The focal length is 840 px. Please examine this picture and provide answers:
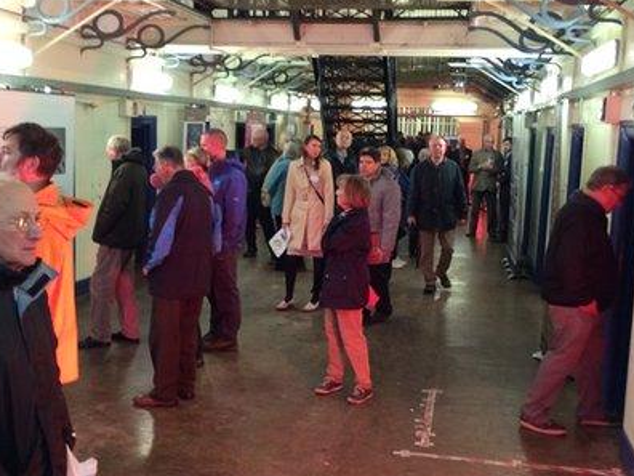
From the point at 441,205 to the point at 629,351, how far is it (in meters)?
4.37

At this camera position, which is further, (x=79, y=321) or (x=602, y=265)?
(x=79, y=321)

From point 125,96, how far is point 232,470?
655 cm

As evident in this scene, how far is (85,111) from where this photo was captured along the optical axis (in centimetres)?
920

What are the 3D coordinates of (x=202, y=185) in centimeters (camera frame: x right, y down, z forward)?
(-76, -35, 556)

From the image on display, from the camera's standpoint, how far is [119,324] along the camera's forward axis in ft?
25.5

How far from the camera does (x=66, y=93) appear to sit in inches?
328

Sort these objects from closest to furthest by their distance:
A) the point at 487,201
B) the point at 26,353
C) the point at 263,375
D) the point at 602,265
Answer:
the point at 26,353
the point at 602,265
the point at 263,375
the point at 487,201

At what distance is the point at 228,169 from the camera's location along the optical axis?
7.04 metres

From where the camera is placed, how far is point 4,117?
686 cm

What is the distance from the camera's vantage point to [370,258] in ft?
20.8

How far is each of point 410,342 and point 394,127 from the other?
7.67 metres

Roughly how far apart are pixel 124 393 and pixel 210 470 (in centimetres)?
145

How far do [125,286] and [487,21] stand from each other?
445 cm

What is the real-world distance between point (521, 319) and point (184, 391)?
402 centimetres

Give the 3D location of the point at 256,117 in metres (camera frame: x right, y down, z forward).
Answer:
(-1.22, -2.43, 17.01)

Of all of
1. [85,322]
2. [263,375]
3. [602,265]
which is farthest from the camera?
[85,322]

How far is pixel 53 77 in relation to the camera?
27.2 ft

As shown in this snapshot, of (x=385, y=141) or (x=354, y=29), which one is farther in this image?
(x=385, y=141)

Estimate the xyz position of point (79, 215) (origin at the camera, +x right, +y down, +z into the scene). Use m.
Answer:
(-1.04, -0.10, 3.64)

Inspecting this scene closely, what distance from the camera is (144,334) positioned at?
7.51 m

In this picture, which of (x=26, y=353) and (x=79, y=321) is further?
(x=79, y=321)

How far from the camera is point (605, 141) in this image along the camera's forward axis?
21.1 ft
